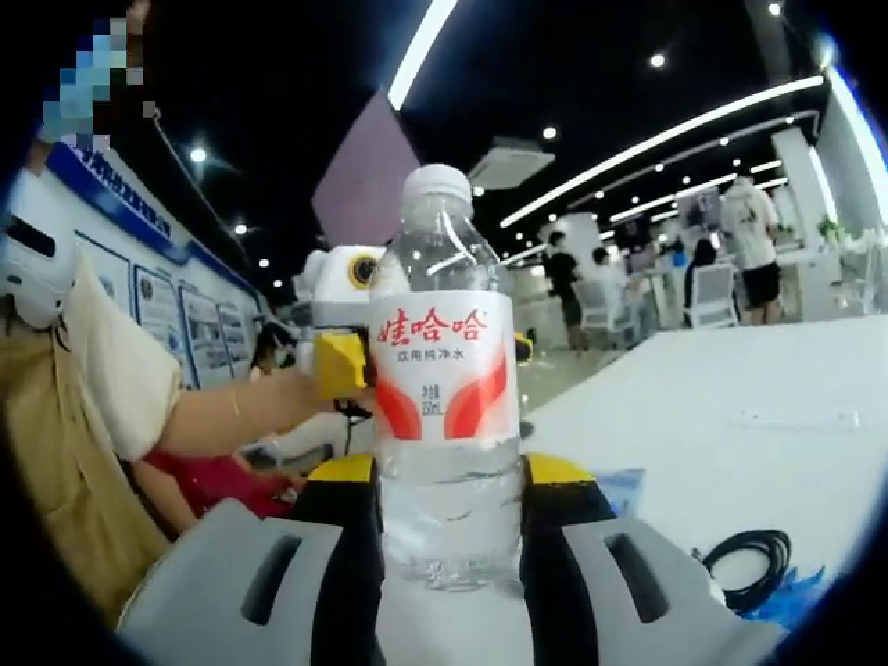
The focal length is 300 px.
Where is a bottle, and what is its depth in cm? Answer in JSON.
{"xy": [441, 332], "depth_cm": 8.8}
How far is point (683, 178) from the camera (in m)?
3.46
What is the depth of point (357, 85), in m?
1.67
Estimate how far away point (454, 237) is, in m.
0.10
